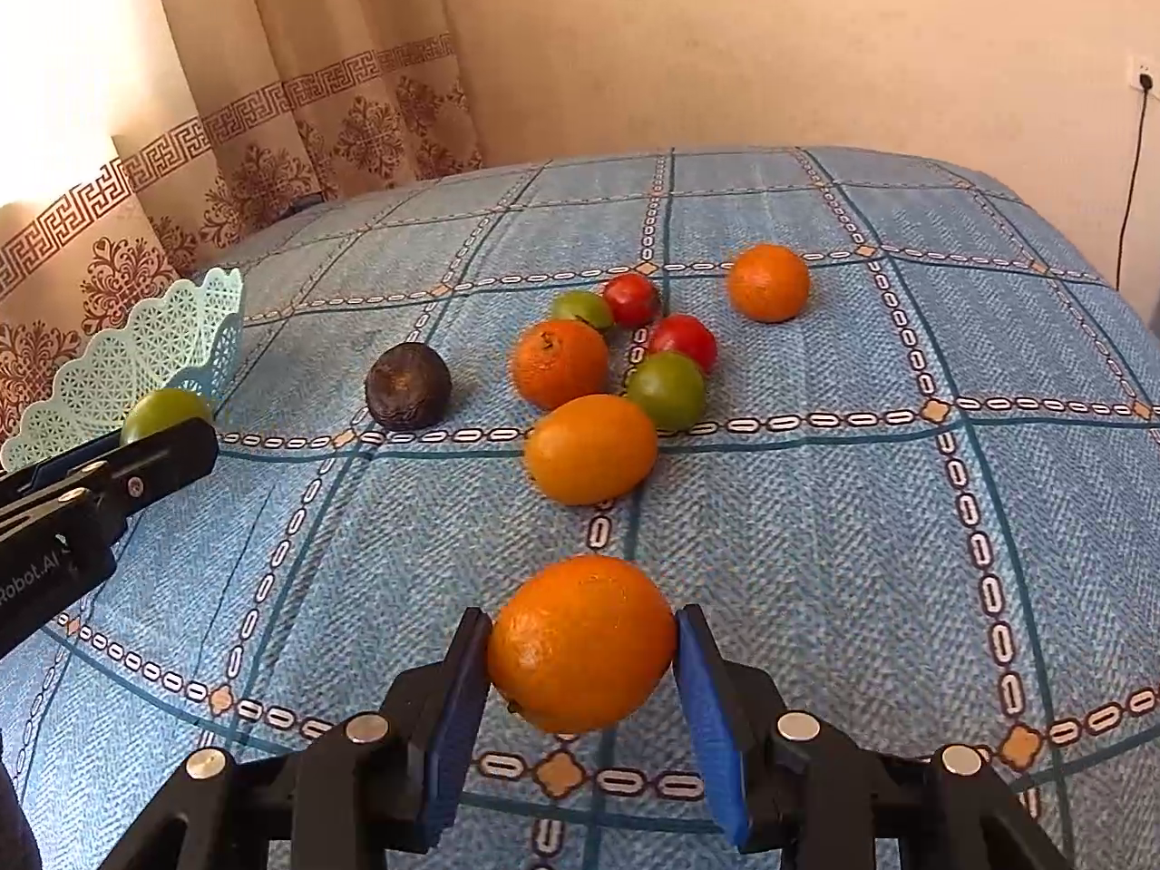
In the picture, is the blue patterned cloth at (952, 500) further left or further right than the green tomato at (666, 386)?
Right
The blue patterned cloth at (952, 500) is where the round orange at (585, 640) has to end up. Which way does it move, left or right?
Right
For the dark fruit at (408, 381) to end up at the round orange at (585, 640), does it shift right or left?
Right
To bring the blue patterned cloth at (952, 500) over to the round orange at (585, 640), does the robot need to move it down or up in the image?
Down
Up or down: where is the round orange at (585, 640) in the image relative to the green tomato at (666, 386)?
Down
